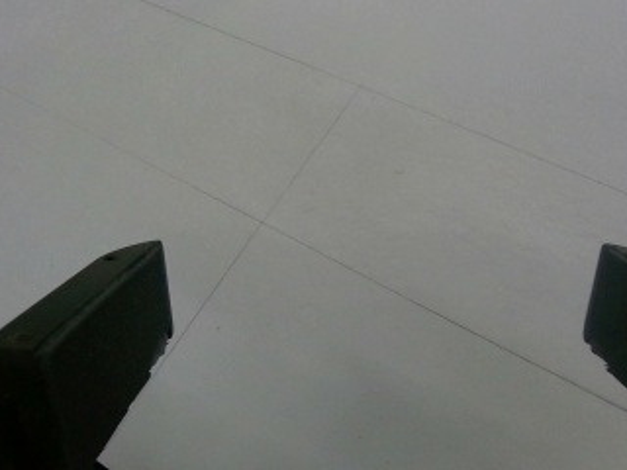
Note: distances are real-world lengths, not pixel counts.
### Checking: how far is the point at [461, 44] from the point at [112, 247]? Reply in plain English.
My estimate is 20.9 cm.

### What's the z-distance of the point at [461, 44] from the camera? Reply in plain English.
23.3 cm.

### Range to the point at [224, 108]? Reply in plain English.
It's 22.5 cm away.

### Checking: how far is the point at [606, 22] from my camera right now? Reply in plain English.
I'd estimate 23.3 cm.

